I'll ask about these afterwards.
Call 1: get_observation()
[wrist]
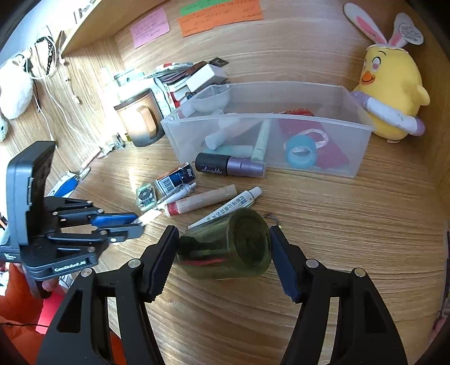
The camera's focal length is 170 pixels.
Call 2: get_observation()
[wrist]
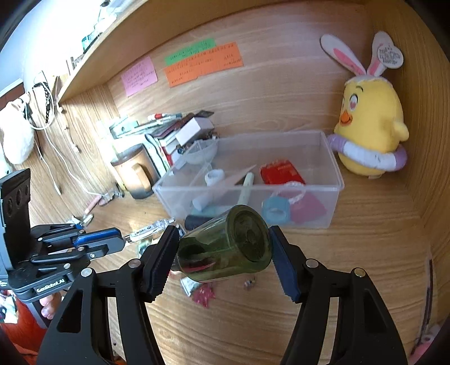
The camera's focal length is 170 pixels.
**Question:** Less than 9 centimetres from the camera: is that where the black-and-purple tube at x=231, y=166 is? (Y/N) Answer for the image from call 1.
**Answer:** N.

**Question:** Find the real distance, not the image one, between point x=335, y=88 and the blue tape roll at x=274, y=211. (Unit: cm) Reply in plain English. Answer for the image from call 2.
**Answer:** Close to 30.0 centimetres.

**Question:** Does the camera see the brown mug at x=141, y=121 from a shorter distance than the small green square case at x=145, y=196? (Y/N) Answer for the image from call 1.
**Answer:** N.

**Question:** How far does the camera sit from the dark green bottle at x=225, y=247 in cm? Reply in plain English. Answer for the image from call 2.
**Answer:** It's roughly 9.0 centimetres from the lens.

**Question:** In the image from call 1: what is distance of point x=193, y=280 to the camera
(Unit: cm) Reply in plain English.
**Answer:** About 13.6 centimetres.

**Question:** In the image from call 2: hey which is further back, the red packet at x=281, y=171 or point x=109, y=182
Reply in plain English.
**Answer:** Point x=109, y=182 is the farther one.

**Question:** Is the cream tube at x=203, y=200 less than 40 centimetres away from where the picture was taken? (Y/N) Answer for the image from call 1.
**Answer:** Y.

